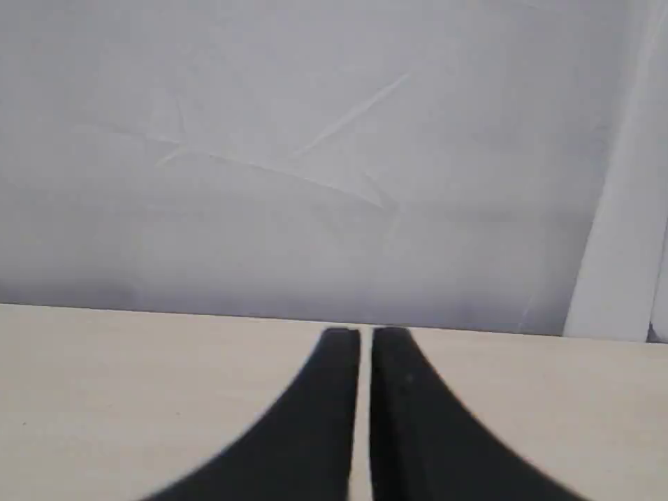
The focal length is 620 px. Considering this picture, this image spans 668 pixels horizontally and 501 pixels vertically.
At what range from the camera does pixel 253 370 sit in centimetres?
60.4

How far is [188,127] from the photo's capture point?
715 mm

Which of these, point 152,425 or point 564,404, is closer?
point 152,425

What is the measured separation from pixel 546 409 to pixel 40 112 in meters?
0.622

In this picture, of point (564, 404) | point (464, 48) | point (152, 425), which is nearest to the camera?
point (152, 425)

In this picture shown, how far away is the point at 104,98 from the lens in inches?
27.86

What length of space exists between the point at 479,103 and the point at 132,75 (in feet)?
1.268

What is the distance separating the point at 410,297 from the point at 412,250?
0.198 feet

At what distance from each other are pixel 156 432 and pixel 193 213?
1.015 ft

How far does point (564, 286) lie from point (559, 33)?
11.55 inches

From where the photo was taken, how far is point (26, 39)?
2.260 feet

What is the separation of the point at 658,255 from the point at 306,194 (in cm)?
40.6

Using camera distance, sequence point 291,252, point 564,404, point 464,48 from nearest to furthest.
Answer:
1. point 564,404
2. point 464,48
3. point 291,252

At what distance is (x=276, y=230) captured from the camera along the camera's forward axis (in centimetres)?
74.9

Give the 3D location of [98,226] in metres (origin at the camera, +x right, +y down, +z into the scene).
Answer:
(-0.279, -0.029, 0.757)

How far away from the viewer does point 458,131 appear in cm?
70.1

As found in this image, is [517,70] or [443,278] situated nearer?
[517,70]

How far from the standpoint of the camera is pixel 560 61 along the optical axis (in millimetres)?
670

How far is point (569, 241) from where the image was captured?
0.733m

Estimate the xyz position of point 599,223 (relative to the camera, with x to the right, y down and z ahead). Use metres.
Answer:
(0.302, -0.031, 0.702)

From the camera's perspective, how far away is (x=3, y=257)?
0.774 meters

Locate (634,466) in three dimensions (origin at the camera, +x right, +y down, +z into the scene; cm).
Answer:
(23.9, 17.1, 49.5)

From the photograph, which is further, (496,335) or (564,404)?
(496,335)
